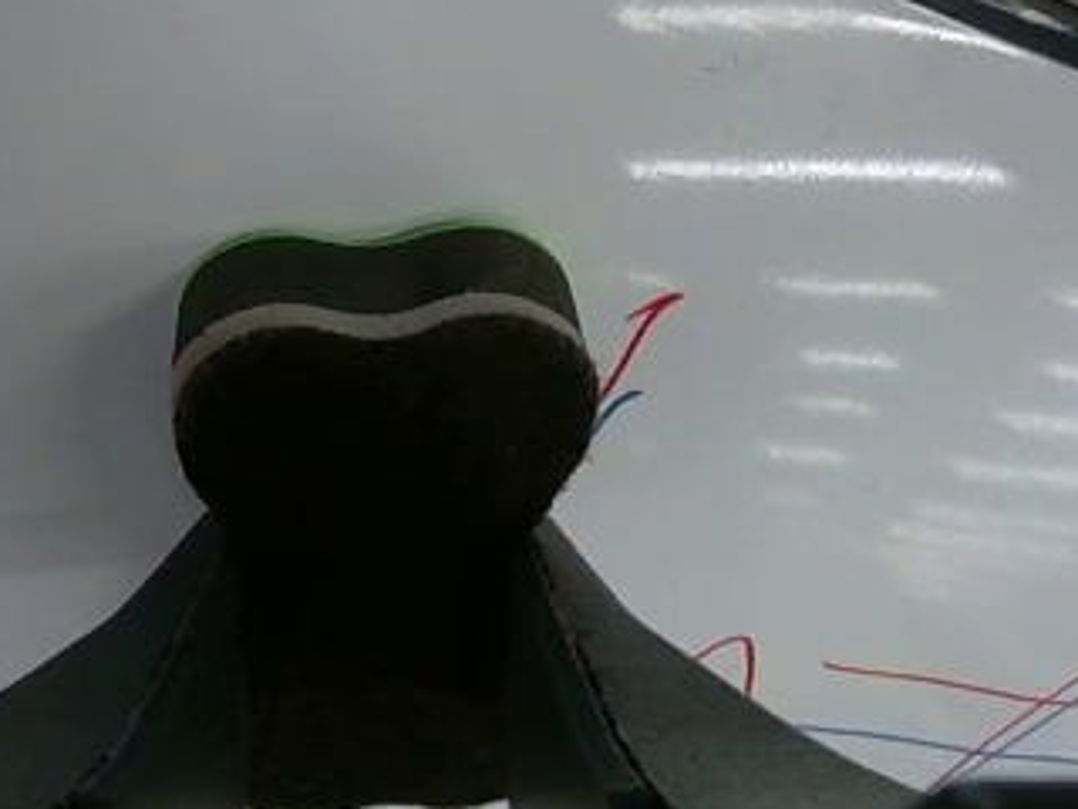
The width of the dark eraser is 3.8 centimetres.
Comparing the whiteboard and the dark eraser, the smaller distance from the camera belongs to the dark eraser.
